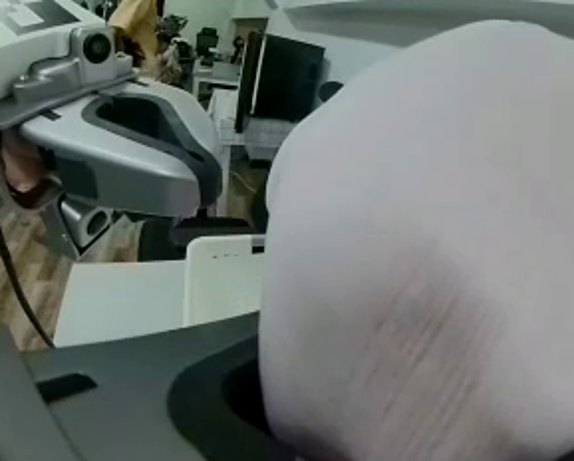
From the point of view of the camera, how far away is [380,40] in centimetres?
116.2

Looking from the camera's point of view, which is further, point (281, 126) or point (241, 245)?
point (281, 126)

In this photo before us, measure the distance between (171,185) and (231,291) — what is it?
39.5cm

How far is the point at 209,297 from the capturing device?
50.9cm

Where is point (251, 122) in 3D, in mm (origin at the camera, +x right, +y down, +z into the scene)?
(-234, -618, 1774)

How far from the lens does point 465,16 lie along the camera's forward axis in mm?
677

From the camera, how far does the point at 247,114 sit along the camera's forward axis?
1.51 metres

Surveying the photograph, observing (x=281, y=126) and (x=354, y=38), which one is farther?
(x=281, y=126)

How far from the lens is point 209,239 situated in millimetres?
465

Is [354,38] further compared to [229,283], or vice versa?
[354,38]

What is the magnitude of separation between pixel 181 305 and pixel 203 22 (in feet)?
20.57

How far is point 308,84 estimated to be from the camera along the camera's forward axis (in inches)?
67.46

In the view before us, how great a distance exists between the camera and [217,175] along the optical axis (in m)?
0.14

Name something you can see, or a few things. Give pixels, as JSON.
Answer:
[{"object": "cloth", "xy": [453, 261]}]

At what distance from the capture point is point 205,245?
0.47 meters

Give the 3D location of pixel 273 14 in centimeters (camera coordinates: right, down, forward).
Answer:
(-27.4, -193.8, 245.6)

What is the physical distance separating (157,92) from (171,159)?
0.08 metres

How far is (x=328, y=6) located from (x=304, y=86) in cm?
49.4
